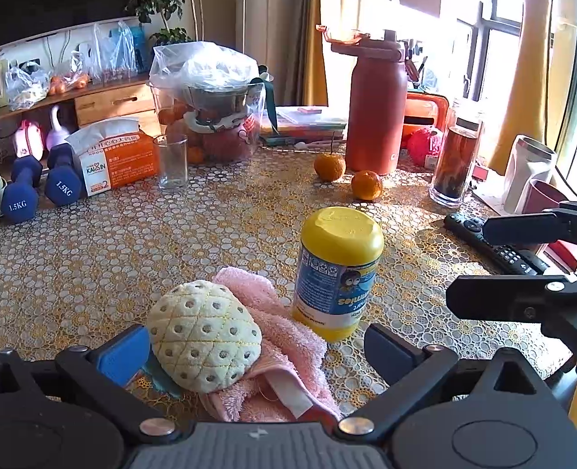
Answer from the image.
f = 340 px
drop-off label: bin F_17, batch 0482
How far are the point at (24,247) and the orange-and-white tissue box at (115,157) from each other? 0.198 m.
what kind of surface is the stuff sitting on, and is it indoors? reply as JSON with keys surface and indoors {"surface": "speckled tabletop", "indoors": true}
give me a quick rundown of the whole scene A cluttered table seen from behind black gripper fingers with blue-grey pads. Up close there's a cloth bundle and a canister, with fruit, bottles, dumbbells, a box and a bag-covered container further back. Behind it are a wooden drawer unit, curtains and a window.
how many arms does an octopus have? eight
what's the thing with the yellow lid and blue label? a canister
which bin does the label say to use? F_17
